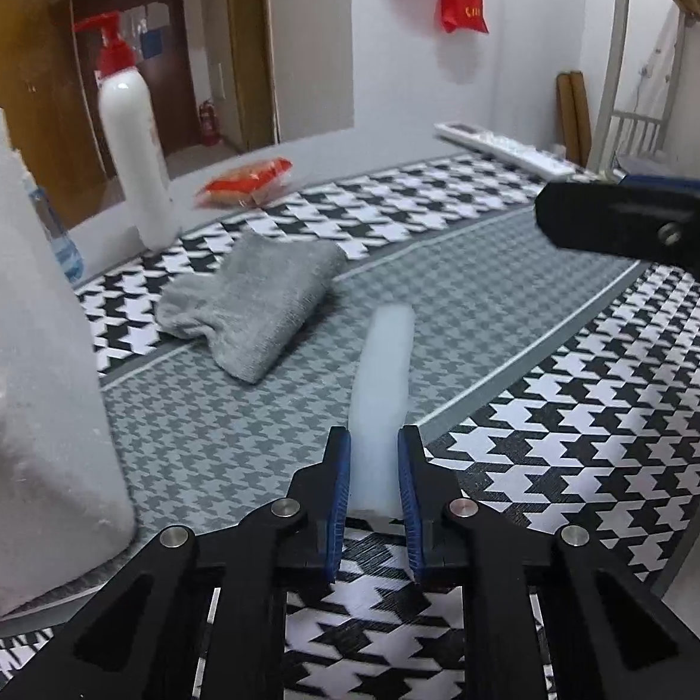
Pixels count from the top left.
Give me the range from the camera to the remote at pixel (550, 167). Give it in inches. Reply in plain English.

From the viewpoint of this photo, the remote at pixel (550, 167) is 12.9 inches away.

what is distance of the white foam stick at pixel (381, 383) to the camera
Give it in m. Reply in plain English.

In camera coordinates, the white foam stick at pixel (381, 383) has a depth of 0.144 meters.

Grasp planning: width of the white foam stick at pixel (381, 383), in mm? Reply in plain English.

The white foam stick at pixel (381, 383) is roughly 22 millimeters across.

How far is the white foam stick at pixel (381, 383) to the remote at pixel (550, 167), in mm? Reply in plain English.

The white foam stick at pixel (381, 383) and the remote at pixel (550, 167) sit about 330 millimeters from each other.

